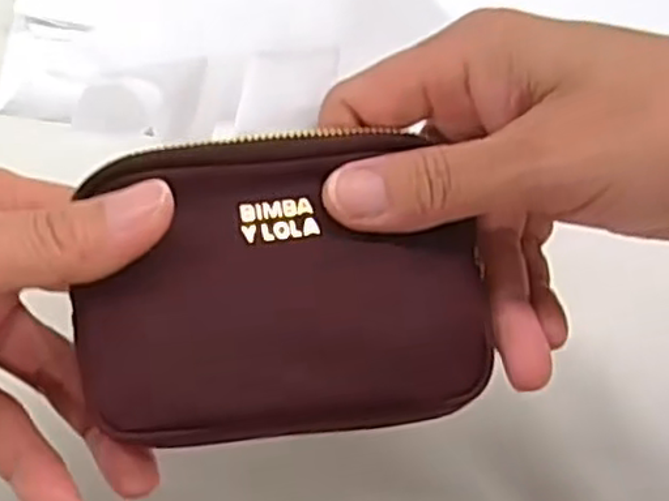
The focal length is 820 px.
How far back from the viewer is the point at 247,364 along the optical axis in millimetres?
211

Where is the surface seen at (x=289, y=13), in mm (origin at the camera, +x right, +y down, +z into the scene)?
(-13, -69, 241)

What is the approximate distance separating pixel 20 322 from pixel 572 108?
170mm

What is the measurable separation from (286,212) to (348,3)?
0.235ft

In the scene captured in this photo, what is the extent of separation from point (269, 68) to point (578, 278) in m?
0.201

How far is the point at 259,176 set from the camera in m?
0.235

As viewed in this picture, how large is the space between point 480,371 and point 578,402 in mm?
144

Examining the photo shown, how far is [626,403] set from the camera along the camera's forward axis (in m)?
0.353

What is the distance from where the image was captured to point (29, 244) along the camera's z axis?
19.7cm

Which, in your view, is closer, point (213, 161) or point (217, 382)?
point (217, 382)

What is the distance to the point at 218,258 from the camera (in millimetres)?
222

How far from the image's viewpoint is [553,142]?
204 mm

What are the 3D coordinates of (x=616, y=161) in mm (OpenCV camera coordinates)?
(68, -22, 200)

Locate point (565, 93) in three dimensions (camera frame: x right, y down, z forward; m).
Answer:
(0.058, -0.039, 0.207)

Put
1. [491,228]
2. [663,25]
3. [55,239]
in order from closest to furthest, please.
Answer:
[55,239] → [491,228] → [663,25]

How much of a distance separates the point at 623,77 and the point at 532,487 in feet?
0.652

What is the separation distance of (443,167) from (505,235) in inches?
1.84

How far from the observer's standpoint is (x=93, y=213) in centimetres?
20.6

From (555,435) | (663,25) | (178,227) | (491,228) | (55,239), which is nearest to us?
(55,239)

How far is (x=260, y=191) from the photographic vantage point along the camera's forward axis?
0.233 metres

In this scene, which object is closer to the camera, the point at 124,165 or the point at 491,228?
the point at 124,165

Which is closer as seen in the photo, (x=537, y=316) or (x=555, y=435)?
(x=537, y=316)

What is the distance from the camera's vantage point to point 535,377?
0.233m
